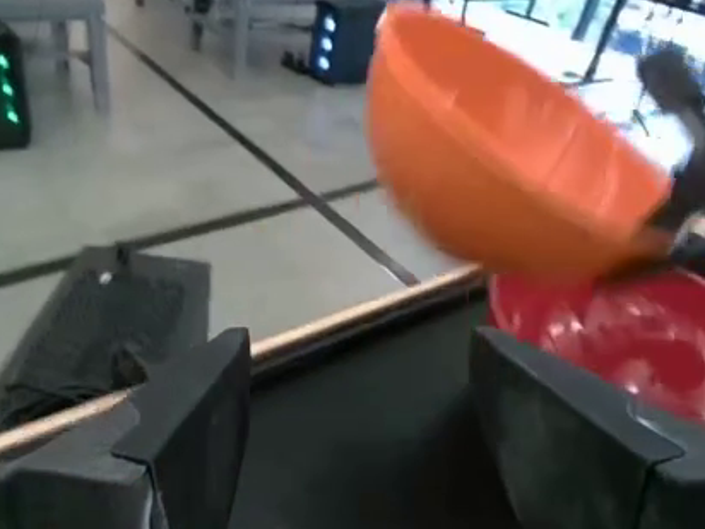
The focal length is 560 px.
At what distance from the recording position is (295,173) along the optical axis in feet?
9.127

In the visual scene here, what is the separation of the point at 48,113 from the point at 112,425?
3.367m

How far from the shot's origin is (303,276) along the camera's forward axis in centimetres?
209.6

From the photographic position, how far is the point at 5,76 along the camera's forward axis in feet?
7.611

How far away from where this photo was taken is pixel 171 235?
2152 millimetres

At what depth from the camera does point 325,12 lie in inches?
138.70

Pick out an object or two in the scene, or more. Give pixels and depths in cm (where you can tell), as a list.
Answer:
- orange bowl (502, 151)
- red bowl (664, 356): 51.7 cm

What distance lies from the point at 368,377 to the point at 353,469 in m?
0.104

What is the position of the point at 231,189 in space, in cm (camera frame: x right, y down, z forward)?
(-57.3, -35.6, 258.2)

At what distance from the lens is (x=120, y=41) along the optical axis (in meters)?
3.854

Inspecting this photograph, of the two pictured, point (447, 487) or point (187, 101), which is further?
point (187, 101)

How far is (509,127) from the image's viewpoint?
1.475ft

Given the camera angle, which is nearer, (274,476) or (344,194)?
(274,476)

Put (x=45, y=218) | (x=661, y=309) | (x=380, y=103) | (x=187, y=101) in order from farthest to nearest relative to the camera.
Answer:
(x=187, y=101) → (x=45, y=218) → (x=661, y=309) → (x=380, y=103)

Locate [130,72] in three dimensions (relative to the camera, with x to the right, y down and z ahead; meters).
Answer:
(-1.438, -1.243, 3.467)

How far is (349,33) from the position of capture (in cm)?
359.0

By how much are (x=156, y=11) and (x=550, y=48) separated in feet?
10.879

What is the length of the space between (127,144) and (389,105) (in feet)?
9.101
